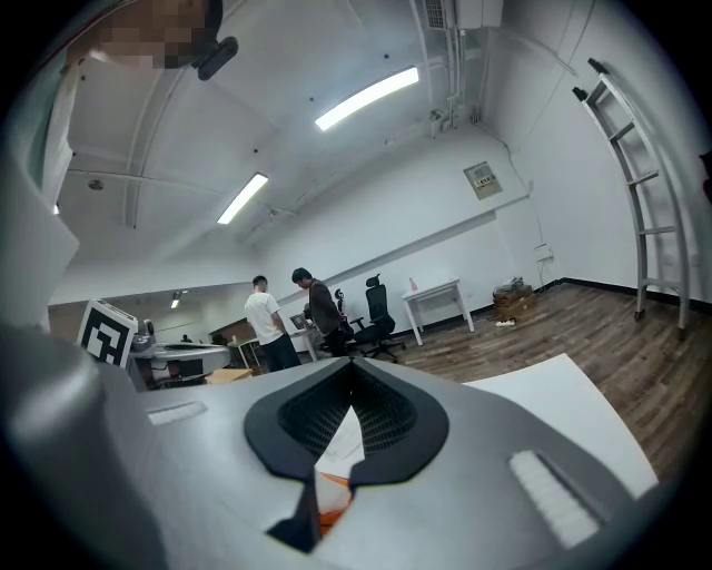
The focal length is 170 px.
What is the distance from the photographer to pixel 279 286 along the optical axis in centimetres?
340.7

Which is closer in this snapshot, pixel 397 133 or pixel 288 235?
pixel 397 133

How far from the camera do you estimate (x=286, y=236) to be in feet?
10.395

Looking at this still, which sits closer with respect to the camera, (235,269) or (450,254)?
(450,254)

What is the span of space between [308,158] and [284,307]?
2.883m

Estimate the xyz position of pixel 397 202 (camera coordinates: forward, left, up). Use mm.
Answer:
(2256, -607, 1116)

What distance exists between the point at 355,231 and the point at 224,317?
511.5 cm

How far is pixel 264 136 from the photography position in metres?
1.495

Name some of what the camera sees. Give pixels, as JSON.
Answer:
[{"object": "orange box", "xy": [330, 507]}]

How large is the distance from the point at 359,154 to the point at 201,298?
6510 mm

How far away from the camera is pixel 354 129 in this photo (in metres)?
1.780

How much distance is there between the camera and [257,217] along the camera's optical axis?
2856mm

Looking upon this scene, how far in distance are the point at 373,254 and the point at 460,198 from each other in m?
1.464

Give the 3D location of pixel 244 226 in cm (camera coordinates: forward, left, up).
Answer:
(291.9, 224.2, 105.7)

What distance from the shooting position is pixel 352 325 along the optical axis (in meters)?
2.865

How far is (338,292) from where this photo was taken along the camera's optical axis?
2546mm

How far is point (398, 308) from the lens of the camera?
2500 mm

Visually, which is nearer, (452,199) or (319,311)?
(319,311)
